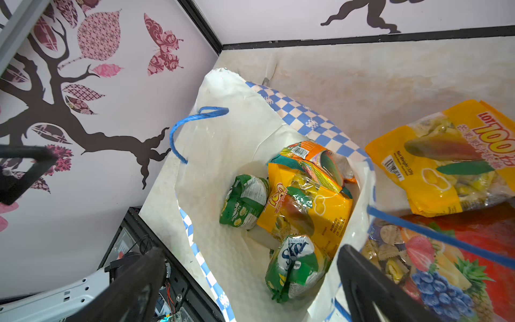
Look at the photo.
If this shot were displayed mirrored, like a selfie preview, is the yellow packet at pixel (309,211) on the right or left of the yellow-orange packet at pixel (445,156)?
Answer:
right
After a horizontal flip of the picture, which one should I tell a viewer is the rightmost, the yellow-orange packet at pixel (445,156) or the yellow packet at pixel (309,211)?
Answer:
the yellow packet
